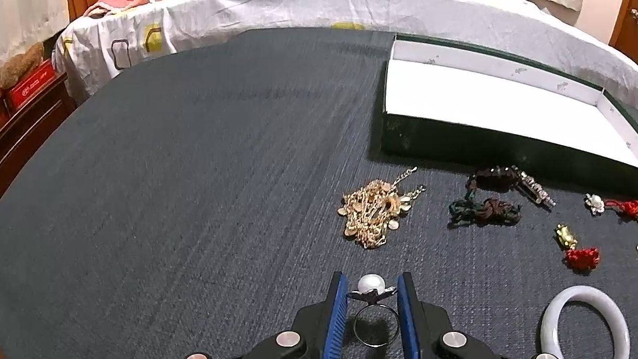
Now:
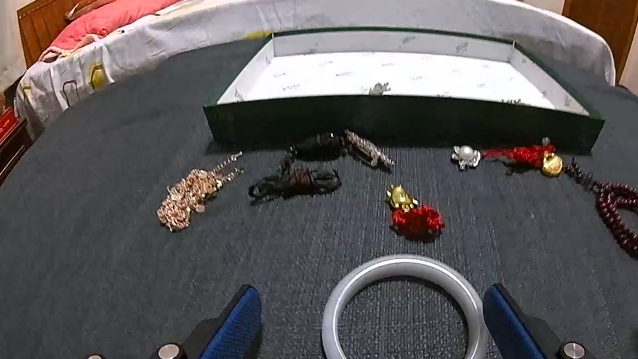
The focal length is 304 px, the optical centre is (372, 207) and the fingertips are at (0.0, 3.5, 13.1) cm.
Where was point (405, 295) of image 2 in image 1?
[579, 316]
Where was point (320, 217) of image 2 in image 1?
[512, 247]
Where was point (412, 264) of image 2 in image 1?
[590, 293]
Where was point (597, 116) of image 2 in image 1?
out of view
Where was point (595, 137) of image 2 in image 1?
out of view
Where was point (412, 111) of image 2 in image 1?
[557, 157]
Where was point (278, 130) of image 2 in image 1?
[449, 151]
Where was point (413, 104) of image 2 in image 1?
[559, 152]
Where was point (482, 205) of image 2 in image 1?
[609, 247]
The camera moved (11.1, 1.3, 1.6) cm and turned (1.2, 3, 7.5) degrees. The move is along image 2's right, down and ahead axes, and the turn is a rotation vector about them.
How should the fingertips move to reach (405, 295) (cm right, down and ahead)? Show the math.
In image 1: (579, 316)
Lens distortion: too large to triangulate
Depth by eye ≈ 13.3 cm
Right of the camera ≈ 1.5 cm
Down from the camera ≈ 4.0 cm
From the fingertips = (right, down, depth) − fingertips = (1.5, 4.0, 13.3) − (0.0, 3.5, 13.1) = (1.5, 0.5, 0.2) cm
Between the fingers? yes
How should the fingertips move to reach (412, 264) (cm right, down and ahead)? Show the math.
In image 1: (590, 293)
Lens distortion: too large to triangulate
Depth by eye ≈ 13.6 cm
Right of the camera = (x − centre x) × depth ÷ focal length = (412 − 372) × 13.6 ÷ 304 = 1.8 cm
Down from the camera = (y − centre y) × depth ÷ focal length = (264 − 207) × 13.6 ÷ 304 = 2.5 cm
From the fingertips = (right, down, depth) − fingertips = (1.8, 2.5, 13.6) − (0.0, 3.5, 13.1) = (1.8, -1.0, 0.5) cm
Between the fingers? maybe
